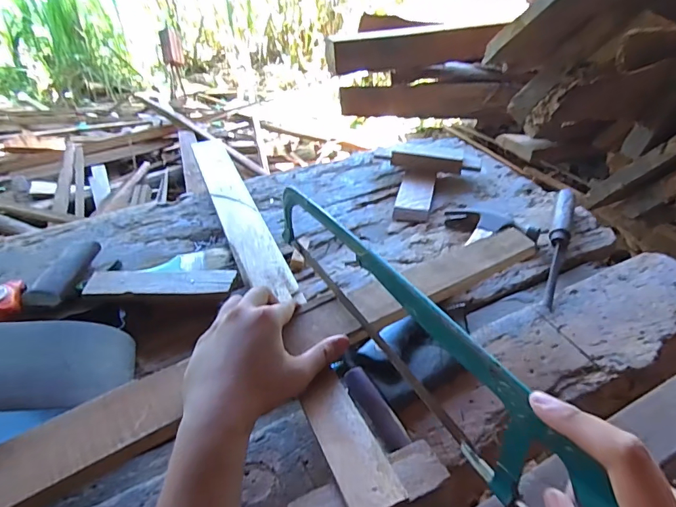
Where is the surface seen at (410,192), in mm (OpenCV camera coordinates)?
(121, -102, 708)

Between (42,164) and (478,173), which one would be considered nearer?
(478,173)

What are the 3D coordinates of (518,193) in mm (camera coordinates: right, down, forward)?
(305, -102, 721)

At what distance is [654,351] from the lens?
461 mm

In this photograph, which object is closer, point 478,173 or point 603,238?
point 603,238

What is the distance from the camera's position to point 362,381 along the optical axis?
0.437 m

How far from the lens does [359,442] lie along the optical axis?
0.328 metres

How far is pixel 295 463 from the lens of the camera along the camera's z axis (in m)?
0.390

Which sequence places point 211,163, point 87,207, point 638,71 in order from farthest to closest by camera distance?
1. point 87,207
2. point 638,71
3. point 211,163

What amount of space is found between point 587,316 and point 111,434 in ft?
1.687

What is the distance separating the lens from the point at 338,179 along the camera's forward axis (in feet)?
2.522

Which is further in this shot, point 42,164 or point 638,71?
point 42,164

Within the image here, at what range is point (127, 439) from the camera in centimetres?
34.0

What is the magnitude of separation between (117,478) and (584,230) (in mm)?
671

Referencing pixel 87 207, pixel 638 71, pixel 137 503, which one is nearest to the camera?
pixel 137 503

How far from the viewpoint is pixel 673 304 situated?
1.673ft

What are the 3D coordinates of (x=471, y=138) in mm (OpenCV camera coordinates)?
(808, -697, 2576)

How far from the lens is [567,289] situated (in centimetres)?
54.7

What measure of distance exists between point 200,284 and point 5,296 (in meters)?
0.231

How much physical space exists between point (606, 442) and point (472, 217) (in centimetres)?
48.4

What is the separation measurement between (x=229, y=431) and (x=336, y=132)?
2252mm

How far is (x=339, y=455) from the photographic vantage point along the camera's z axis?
32.1 centimetres

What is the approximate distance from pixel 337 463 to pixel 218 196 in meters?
0.477
